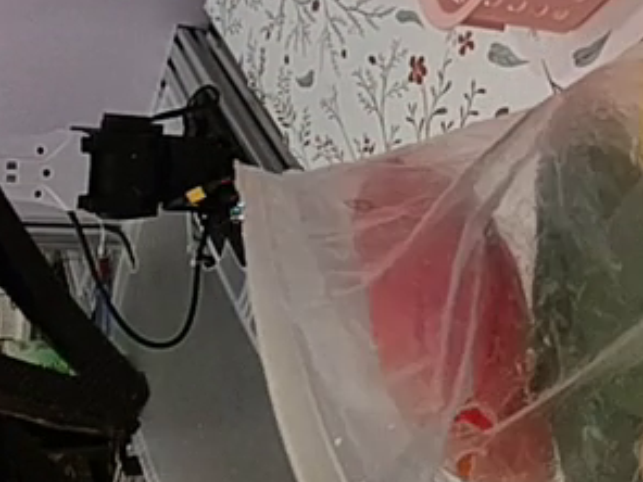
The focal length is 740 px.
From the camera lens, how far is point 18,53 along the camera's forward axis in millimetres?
769

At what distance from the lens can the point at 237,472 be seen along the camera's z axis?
688 millimetres

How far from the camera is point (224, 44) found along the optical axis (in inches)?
27.71

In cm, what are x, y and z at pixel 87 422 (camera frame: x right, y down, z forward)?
(-5.1, 4.1, 15.5)

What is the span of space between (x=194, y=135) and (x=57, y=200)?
154 mm

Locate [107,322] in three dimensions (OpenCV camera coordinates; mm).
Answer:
(-305, 120, 1030)

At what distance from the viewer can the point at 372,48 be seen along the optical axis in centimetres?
50.1

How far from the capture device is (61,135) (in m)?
0.563

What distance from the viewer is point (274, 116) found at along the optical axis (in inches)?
24.37

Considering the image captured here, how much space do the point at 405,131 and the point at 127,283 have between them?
1.923 ft

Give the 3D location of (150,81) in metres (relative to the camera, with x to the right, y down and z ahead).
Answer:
(-0.207, -0.188, 0.861)

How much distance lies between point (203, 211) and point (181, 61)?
0.712ft

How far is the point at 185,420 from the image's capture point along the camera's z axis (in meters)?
0.795

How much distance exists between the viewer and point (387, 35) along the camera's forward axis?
485 mm

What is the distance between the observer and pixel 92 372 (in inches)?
6.41

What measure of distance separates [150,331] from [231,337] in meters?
0.221

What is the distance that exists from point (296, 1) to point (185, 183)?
0.600 ft
